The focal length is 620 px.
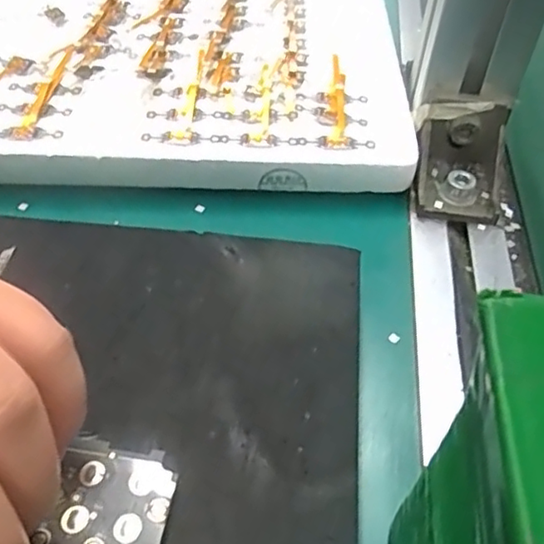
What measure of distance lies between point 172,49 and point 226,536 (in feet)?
0.820

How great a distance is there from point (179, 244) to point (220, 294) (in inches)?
1.07

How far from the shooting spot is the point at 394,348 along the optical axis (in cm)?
22.5

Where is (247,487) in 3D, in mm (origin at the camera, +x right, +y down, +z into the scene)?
(-6, 55, 166)

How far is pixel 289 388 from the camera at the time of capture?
0.186m

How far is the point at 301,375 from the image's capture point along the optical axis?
18.9cm

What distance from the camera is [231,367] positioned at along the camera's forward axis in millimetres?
192

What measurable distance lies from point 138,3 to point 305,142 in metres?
0.162

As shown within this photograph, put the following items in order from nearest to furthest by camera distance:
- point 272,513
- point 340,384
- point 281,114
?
point 272,513
point 340,384
point 281,114

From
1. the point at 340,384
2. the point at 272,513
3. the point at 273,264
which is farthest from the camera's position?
the point at 273,264

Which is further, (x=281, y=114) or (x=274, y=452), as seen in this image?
(x=281, y=114)

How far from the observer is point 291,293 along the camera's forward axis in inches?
8.33

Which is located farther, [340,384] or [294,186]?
[294,186]

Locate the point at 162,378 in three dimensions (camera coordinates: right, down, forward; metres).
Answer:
(-0.033, 0.032, 0.190)

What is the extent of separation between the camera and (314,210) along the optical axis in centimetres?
26.4

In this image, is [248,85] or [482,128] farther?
[248,85]

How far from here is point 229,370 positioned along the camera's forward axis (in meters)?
0.191

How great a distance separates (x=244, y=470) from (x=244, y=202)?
5.01 inches

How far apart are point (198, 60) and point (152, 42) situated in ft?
0.115

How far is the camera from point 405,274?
246mm

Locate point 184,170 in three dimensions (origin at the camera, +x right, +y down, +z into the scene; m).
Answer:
(-0.037, -0.043, 0.261)

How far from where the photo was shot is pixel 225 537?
15.8 cm
